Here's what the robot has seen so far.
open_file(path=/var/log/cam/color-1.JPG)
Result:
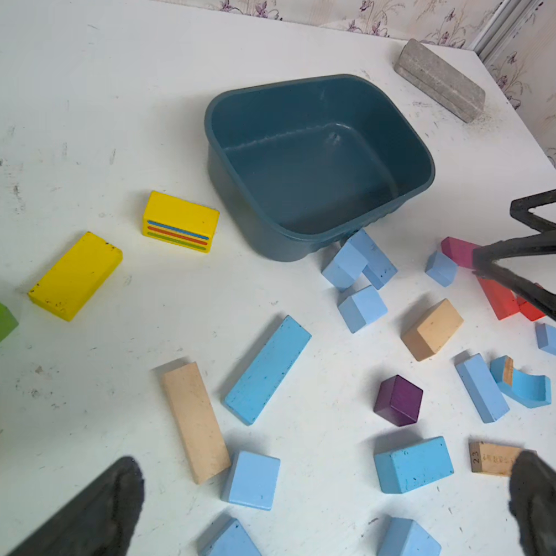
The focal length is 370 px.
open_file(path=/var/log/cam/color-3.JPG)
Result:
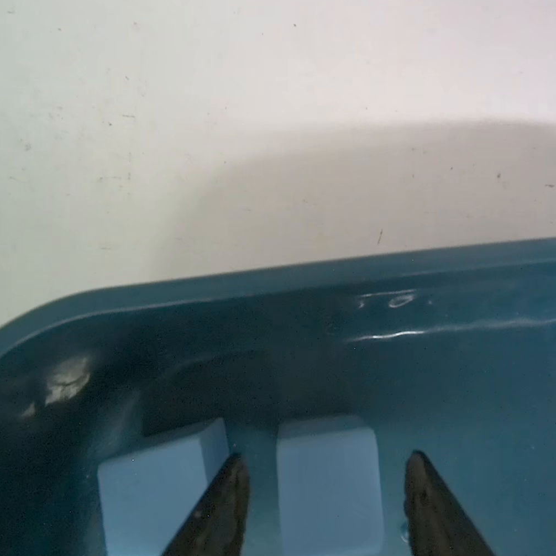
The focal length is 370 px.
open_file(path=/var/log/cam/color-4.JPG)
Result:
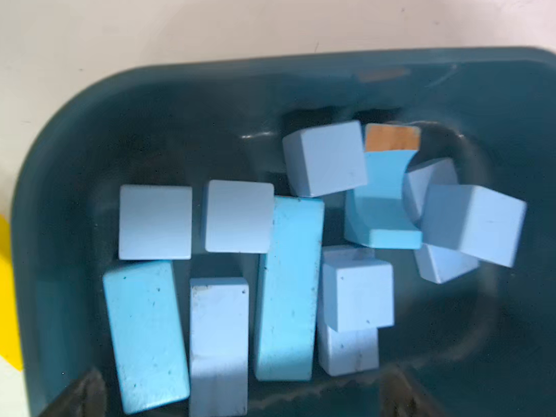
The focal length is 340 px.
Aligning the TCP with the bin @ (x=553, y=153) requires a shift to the right.
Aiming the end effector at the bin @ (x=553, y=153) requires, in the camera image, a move up.
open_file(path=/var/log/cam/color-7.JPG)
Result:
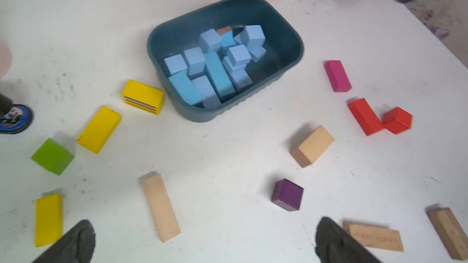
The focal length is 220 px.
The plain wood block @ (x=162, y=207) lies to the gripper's left.
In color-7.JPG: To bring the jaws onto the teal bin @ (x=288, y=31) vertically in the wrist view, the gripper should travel 1.4 cm up.
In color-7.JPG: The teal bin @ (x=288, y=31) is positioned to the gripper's right.
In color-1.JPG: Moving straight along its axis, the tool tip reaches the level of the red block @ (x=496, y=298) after 33.0 cm.
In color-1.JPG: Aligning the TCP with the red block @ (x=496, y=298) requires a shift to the right.
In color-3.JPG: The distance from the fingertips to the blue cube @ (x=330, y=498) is 1.9 cm.
